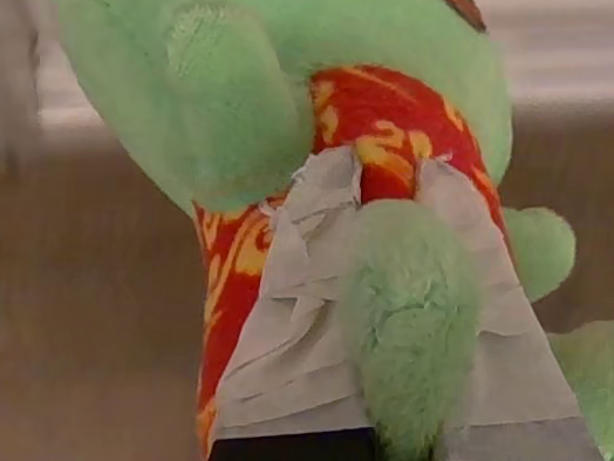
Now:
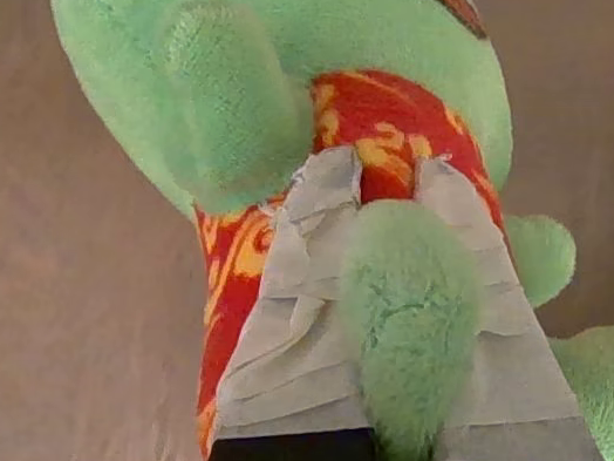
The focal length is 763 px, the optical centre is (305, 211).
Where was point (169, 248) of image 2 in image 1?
out of view
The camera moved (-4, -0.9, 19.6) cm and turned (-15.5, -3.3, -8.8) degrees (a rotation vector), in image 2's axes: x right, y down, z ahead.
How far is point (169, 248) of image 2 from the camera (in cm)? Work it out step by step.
Same point in image 1: out of view, so can't triangulate
Depth ≈ 55.7 cm
